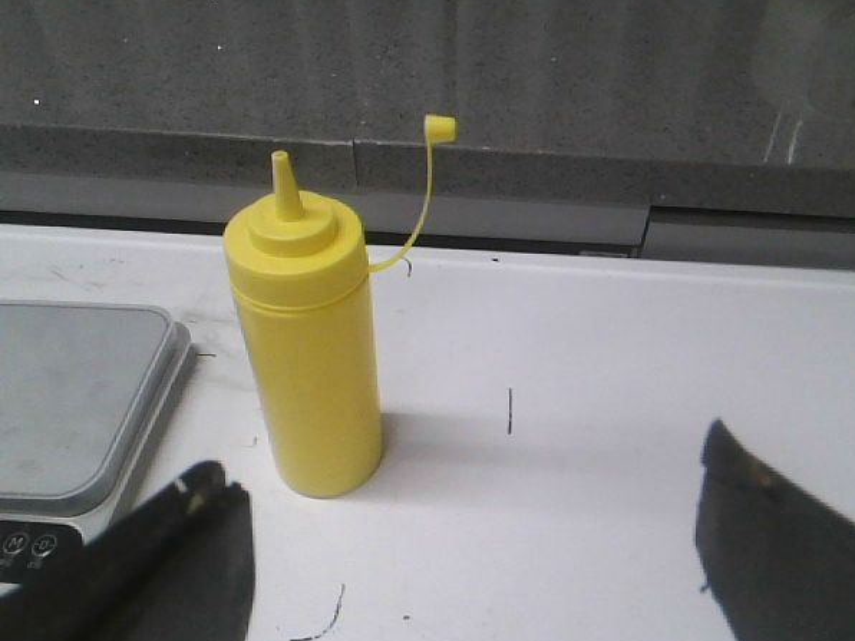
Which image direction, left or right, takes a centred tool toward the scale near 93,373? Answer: Left.
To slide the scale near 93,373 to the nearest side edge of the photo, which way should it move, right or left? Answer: Left.
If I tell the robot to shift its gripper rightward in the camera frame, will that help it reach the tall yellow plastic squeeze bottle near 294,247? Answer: No.
